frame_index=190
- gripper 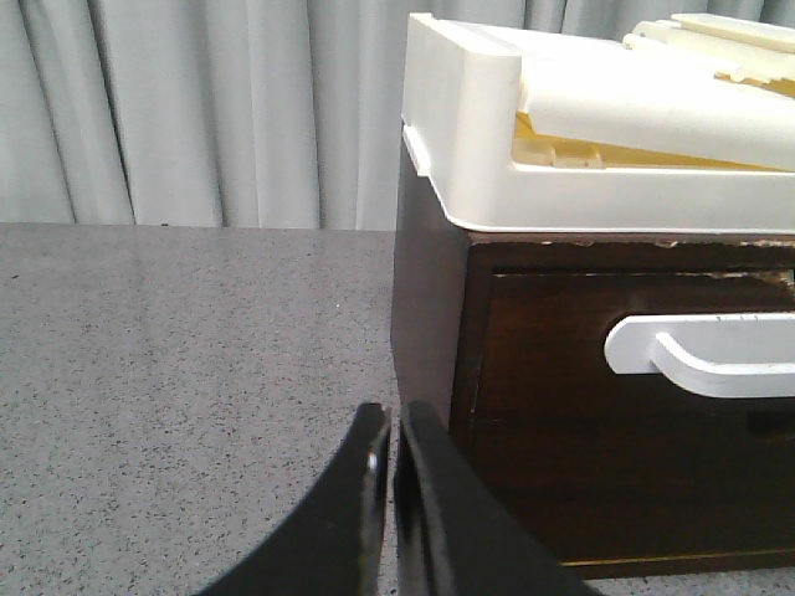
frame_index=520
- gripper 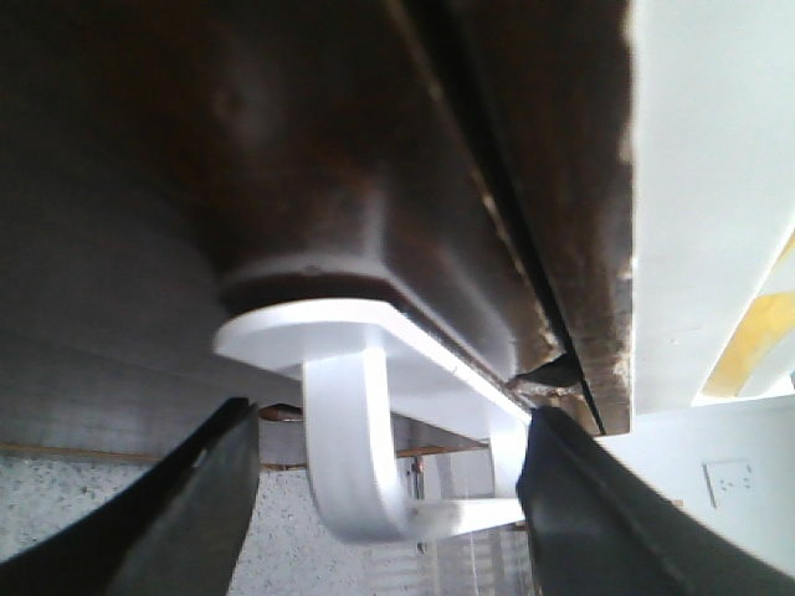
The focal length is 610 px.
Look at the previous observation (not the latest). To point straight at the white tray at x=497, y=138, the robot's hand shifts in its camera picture up.
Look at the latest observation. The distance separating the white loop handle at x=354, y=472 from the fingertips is 1.5 cm.
